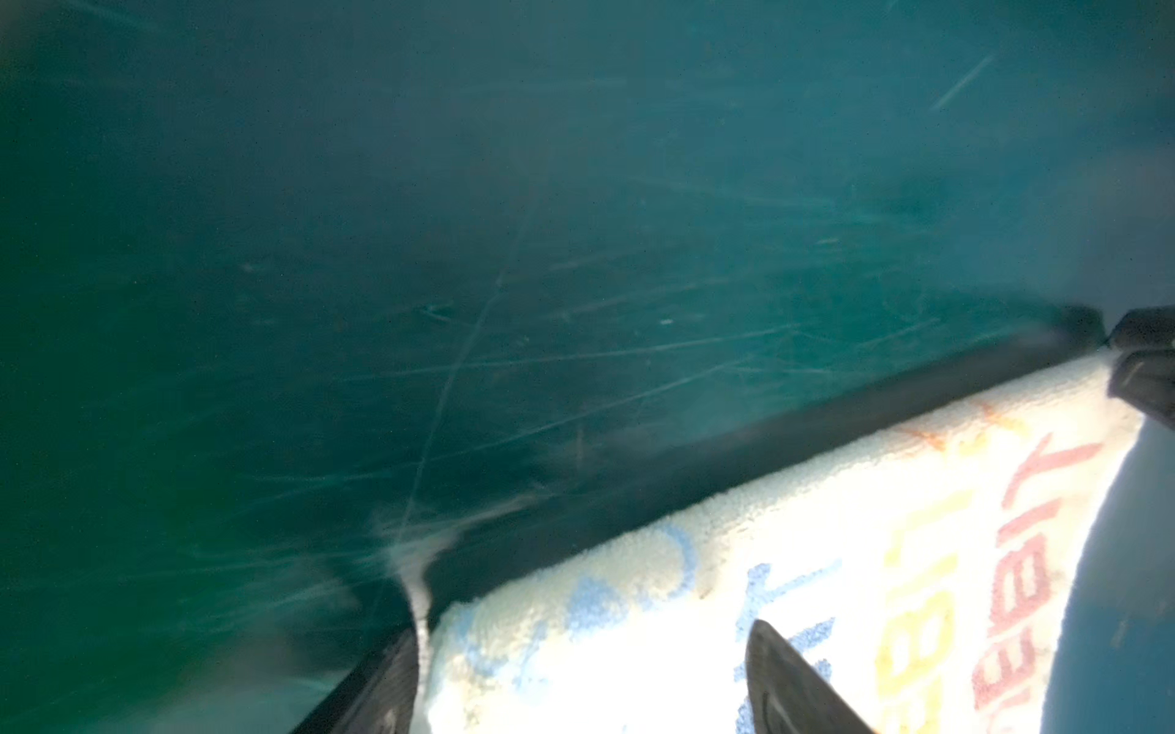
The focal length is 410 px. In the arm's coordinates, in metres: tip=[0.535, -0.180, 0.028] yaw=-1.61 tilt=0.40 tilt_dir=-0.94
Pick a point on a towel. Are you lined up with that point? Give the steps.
Towel: pixel (827, 540)
Going straight down, the gripper lands at: (569, 597)
Error right in the picture ≈ 0.079 m
Error up in the picture ≈ 0.001 m
Picture right, in the arm's axes = (cos(yaw), sin(yaw)) = (cos(-1.61), sin(-1.61)) = (-0.039, -0.999)
Picture up, in the arm's axes = (-sin(yaw), cos(yaw)) = (0.999, -0.039)
Move = error right * picture right + error up * picture up = 0.079 * (-0.039, -0.999) + 0.001 * (0.999, -0.039) = (-0.002, -0.079) m
Target = tip + move = (0.535, -0.180) + (-0.002, -0.079) = (0.533, -0.259) m
Distance to move = sqrt((-0.002)^2 + (-0.079)^2) = 0.079 m
Lined up (within 0.02 m)? 0.079 >= 0.02, so no
